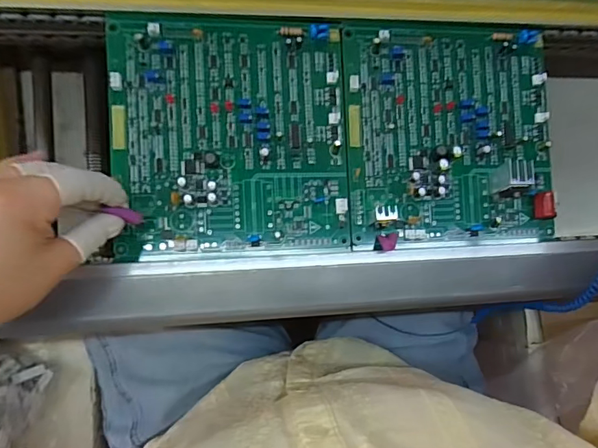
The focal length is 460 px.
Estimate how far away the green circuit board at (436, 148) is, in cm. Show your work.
Edge pixels: (448, 27), (448, 238)
Physical size ≈ 17.6 cm
Size in the image = 238 − 27 = 211 px
Distance from the camera = focal length × physical size ÷ size in the image = 460 × 17.6 ÷ 211 = 38.4 cm
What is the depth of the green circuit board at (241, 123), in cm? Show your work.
Edge pixels: (227, 20), (227, 249)
Physical size ≈ 18.1 cm
Size in the image = 249 − 20 = 229 px
Distance from the camera = focal length × physical size ÷ size in the image = 460 × 18.1 ÷ 229 = 36.4 cm
